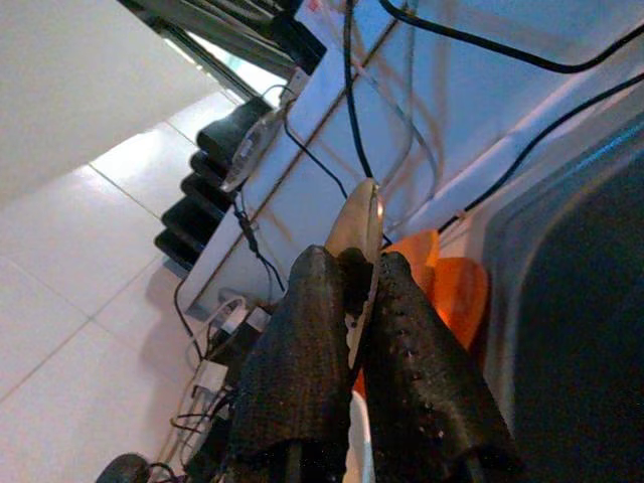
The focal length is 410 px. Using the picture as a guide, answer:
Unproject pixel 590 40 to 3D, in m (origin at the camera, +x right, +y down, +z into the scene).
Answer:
(0.223, -0.163, 0.336)

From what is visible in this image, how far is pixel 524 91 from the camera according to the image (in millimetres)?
381

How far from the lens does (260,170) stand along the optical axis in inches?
21.70

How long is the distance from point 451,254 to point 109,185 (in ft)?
2.705

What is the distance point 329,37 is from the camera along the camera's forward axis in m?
0.449

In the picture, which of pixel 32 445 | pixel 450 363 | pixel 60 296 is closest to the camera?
pixel 450 363

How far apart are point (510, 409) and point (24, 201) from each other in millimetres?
949

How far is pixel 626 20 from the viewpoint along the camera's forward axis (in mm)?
320

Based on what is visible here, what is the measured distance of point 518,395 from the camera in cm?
25.6

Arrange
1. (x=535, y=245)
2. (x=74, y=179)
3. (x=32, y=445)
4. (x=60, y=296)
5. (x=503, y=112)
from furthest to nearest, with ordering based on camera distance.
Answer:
(x=74, y=179) → (x=60, y=296) → (x=32, y=445) → (x=503, y=112) → (x=535, y=245)

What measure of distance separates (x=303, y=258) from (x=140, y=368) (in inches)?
31.70

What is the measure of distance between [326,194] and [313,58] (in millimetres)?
170

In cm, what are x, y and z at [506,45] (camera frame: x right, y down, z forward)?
(15.0, -15.5, 32.6)

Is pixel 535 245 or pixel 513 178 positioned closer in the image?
pixel 535 245

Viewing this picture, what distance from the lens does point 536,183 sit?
378 mm

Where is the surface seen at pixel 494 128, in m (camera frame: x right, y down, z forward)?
(0.177, -0.111, 0.415)

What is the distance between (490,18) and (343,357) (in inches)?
14.95

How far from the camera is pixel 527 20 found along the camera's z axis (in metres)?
0.341

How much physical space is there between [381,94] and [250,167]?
0.198 m

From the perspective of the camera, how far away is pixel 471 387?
0.061 meters

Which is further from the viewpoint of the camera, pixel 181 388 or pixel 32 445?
pixel 181 388

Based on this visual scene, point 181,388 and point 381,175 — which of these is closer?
point 381,175

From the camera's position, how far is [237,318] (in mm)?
700
